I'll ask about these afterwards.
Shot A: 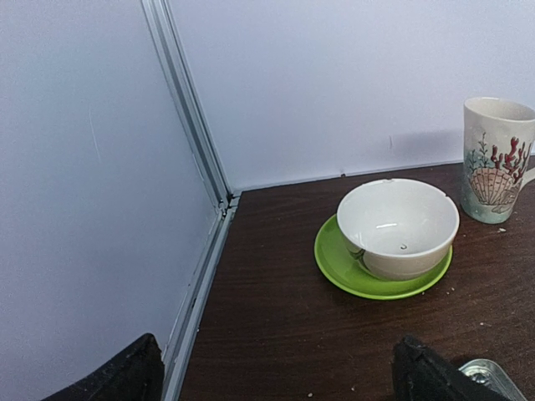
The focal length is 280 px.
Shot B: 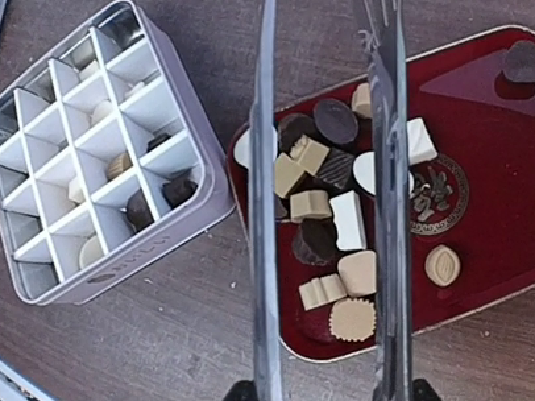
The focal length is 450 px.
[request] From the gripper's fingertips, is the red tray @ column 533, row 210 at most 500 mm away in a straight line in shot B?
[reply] Yep
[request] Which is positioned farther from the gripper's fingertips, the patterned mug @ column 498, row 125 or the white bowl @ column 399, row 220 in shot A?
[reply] patterned mug
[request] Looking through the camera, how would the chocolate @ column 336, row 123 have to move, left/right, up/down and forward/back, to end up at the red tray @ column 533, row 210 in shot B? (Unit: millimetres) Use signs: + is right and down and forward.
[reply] (+129, +57, -20)
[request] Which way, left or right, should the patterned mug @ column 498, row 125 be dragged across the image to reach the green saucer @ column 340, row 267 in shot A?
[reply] left
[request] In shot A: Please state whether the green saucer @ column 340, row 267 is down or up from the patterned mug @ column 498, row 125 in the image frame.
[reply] down
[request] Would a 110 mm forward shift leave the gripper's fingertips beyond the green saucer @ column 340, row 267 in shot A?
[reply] Nope
